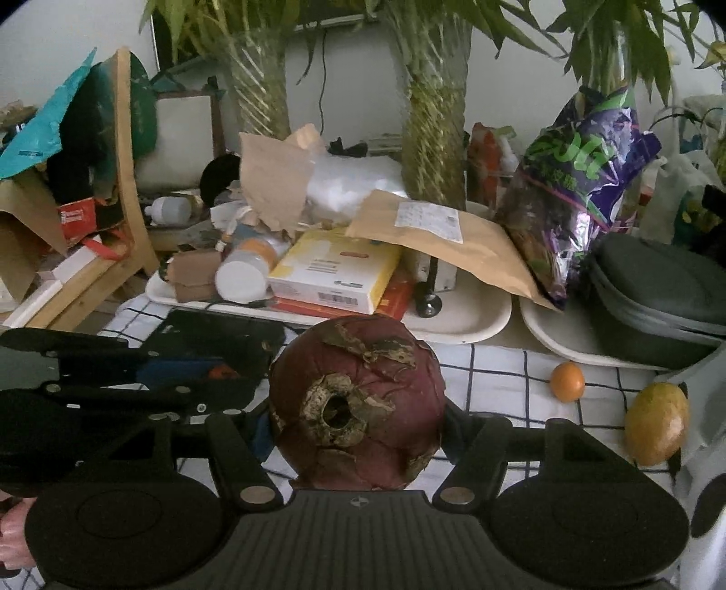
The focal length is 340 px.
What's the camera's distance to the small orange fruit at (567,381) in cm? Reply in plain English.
The small orange fruit at (567,381) is at a depth of 21.3 cm.
